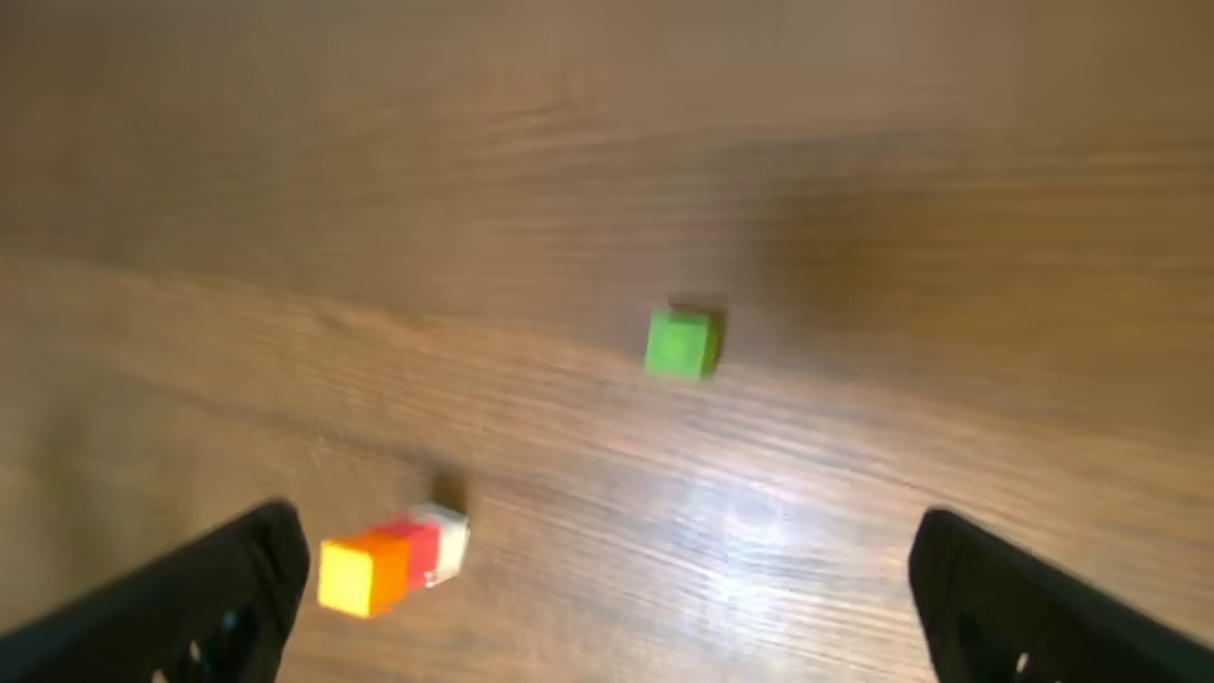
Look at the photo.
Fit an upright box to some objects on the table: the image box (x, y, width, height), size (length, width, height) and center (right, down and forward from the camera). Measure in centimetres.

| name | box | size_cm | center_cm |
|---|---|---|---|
| green cube | [645, 311, 74, 68] | [3.3, 3.2, 2.6] | [3.9, 0.3, 31.3] |

